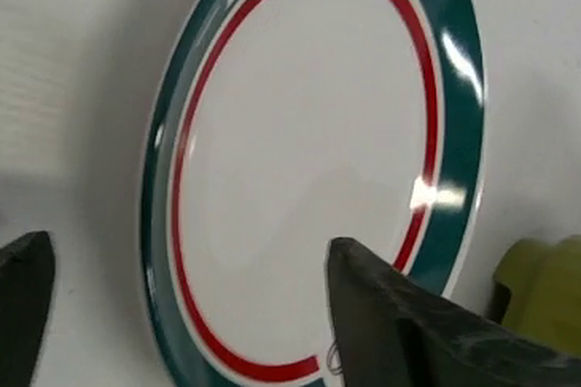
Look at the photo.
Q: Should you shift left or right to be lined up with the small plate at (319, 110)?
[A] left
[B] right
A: B
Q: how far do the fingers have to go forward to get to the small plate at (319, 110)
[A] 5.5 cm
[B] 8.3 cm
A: B
